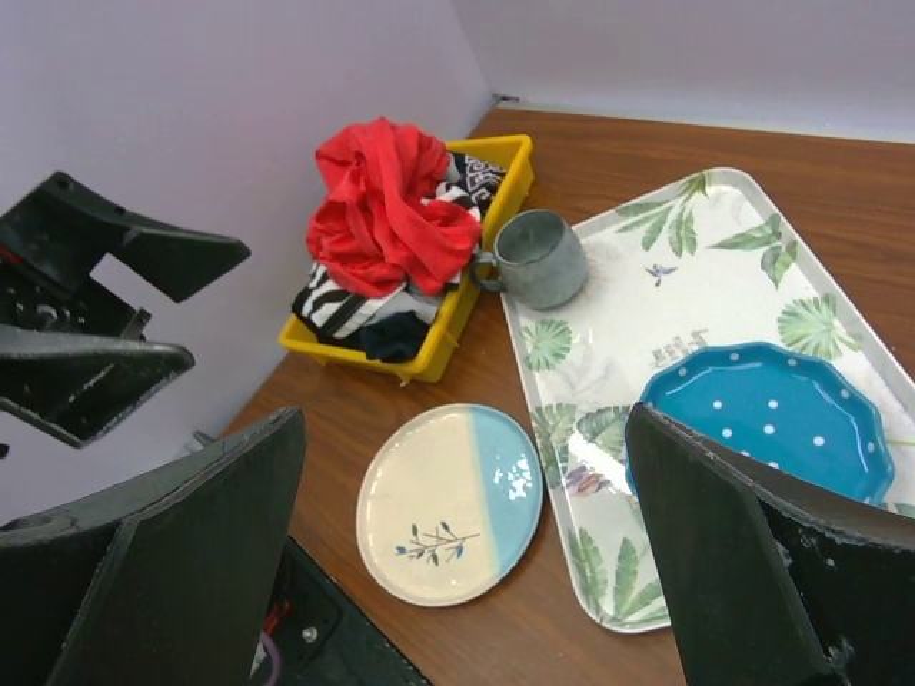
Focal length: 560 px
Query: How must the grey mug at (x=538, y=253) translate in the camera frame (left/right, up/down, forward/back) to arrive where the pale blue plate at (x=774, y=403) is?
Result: right by 18.2 centimetres / down by 15.7 centimetres / back by 16.5 centimetres
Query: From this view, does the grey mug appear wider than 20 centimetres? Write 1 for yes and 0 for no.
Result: 0
